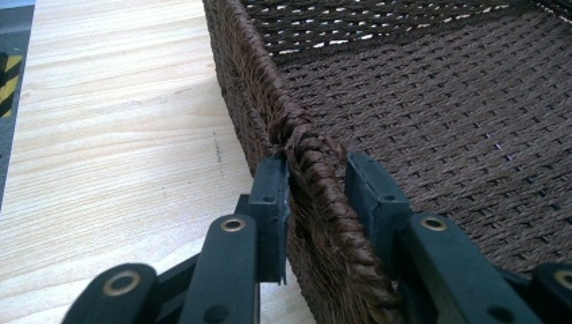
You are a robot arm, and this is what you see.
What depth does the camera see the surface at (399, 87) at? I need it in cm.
24.6 centimetres
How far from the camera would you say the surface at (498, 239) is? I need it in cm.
17.5 centimetres
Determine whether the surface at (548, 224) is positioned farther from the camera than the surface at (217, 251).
Yes
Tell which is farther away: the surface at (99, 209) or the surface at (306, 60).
The surface at (306, 60)
